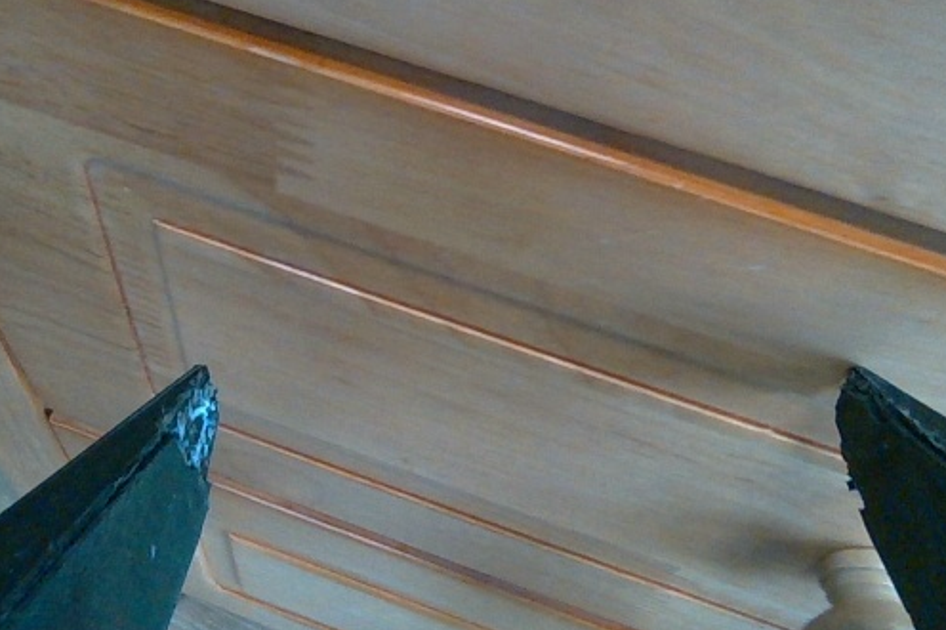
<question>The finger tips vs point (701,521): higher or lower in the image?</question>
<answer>higher</answer>
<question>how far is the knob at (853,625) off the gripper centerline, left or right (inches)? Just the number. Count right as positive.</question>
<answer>2.1</answer>
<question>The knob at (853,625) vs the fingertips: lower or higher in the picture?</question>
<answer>lower</answer>
